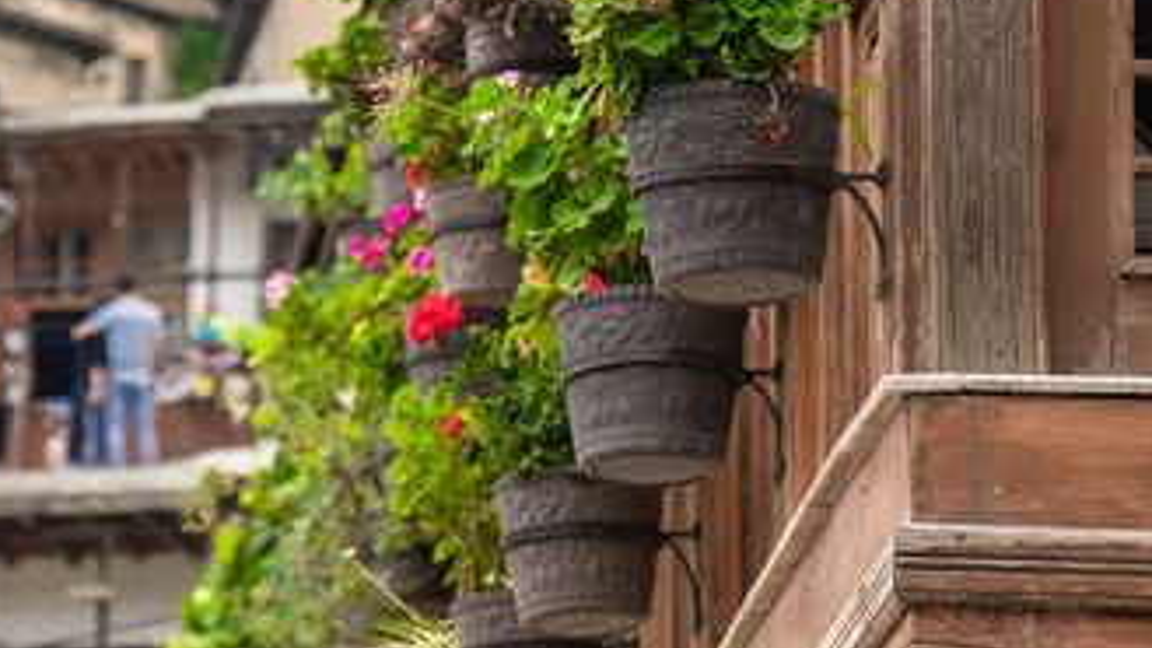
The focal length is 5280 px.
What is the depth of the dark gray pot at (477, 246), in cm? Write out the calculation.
Edges: (453, 178), (491, 315)
Real size ≈ 35.6 cm
Size in the image = √((491 - 453)² + (315 - 178)²) = 142 px
Depth = focal length · real size / size in the image = 5280 · 35.6 / 142 = 1323.7 cm
